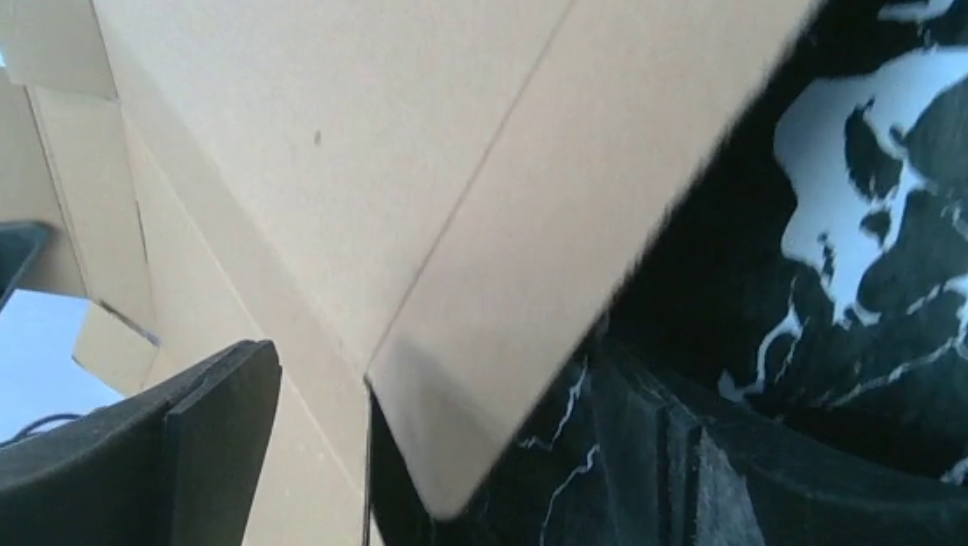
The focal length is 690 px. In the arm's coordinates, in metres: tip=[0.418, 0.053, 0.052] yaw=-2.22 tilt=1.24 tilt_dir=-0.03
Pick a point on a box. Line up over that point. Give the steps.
Box: pixel (395, 100)
Going straight down, the gripper lands at: (566, 342)
Offset right in the picture ≈ -0.032 m
Offset up in the picture ≈ 0.061 m
Picture right, in the arm's axes = (cos(yaw), sin(yaw)) = (cos(-2.22), sin(-2.22)) = (-0.605, -0.797)
Picture up, in the arm's axes = (-sin(yaw), cos(yaw)) = (0.797, -0.605)
Move = offset right × picture right + offset up × picture up = -0.032 × (-0.605, -0.797) + 0.061 × (0.797, -0.605) = (0.068, -0.011) m
Target = tip + move = (0.418, 0.053) + (0.068, -0.011) = (0.486, 0.042) m
Length of the move = √(0.068² + (-0.011)²) = 0.069 m
Lined up already (within 0.02 m)? 0.069 ≥ 0.02, so no
